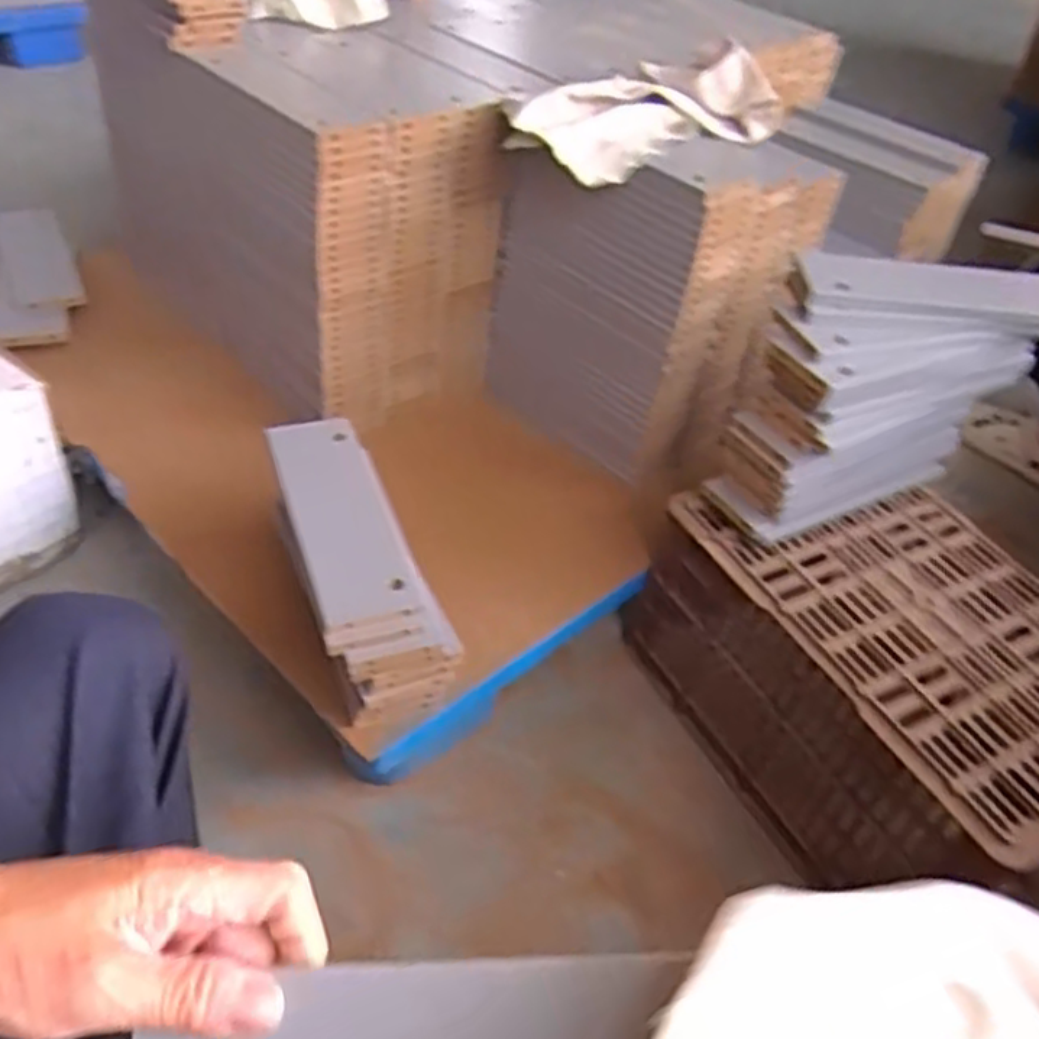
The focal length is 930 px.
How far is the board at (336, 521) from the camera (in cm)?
84.2
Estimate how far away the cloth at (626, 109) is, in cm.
98.5
